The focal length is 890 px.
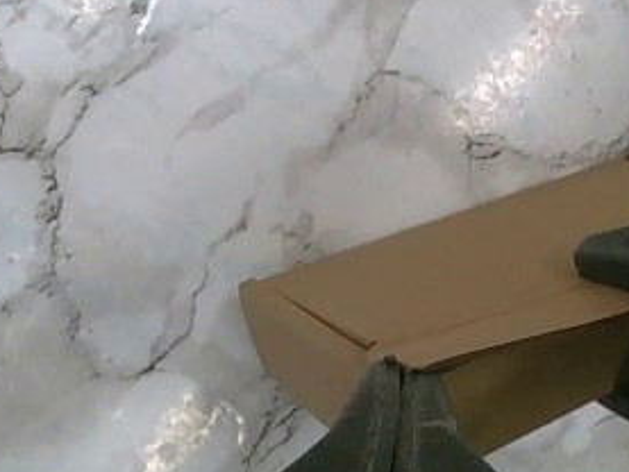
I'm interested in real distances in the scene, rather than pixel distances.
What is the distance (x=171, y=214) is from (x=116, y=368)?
0.042 metres

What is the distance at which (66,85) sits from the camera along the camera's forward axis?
22.9cm

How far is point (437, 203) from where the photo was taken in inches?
10.17

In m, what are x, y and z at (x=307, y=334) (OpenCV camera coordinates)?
(-0.001, 0.020, 0.185)

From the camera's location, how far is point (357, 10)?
9.77 inches

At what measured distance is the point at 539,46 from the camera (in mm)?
264

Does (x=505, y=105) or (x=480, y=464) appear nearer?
(x=480, y=464)

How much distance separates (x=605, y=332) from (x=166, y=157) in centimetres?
12.3

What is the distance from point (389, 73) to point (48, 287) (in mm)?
106

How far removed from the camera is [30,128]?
227mm

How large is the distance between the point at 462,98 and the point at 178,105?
3.17 inches

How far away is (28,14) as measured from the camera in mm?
226

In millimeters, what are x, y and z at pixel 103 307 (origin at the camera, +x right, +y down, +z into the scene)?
(-53, 18, 234)

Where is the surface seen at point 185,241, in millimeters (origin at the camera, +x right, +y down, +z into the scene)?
(-33, 2, 239)

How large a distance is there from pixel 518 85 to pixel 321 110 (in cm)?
6.2

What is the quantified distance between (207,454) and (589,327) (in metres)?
0.122

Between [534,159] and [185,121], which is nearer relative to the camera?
[185,121]

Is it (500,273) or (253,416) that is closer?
(500,273)

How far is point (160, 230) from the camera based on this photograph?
0.777ft

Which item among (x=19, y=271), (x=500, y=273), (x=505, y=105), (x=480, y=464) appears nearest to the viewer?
(x=480, y=464)

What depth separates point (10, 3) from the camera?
224 mm

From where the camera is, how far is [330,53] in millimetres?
247

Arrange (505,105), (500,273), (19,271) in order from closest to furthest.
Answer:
(500,273)
(19,271)
(505,105)
